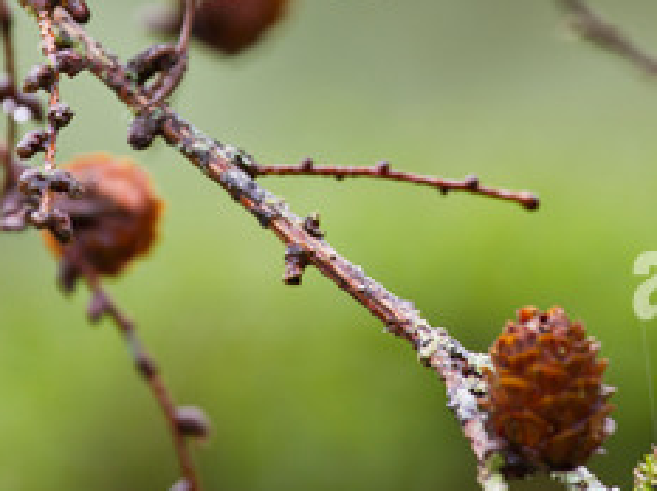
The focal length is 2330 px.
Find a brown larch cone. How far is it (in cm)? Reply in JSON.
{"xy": [548, 390], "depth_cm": 43.3}
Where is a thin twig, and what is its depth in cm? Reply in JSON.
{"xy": [164, 407], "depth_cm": 51.2}
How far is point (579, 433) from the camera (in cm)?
43.5
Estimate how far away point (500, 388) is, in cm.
43.7
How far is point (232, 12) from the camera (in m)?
0.594
